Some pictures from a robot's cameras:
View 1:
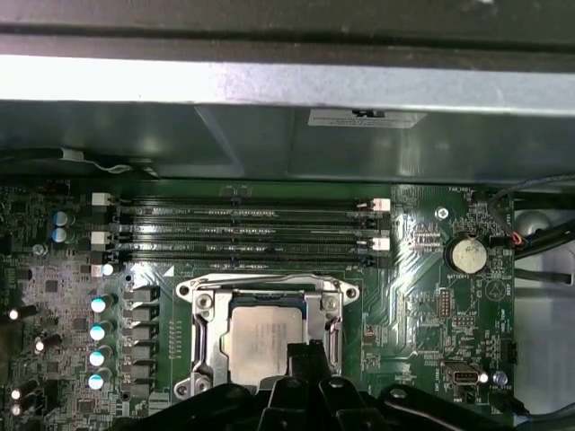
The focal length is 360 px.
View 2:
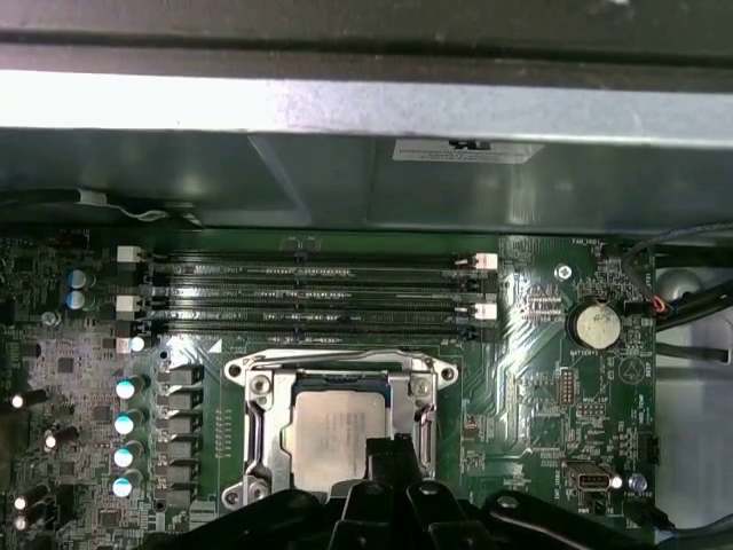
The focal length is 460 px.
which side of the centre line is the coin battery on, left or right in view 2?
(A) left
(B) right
B
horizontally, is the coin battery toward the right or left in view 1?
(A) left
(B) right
B
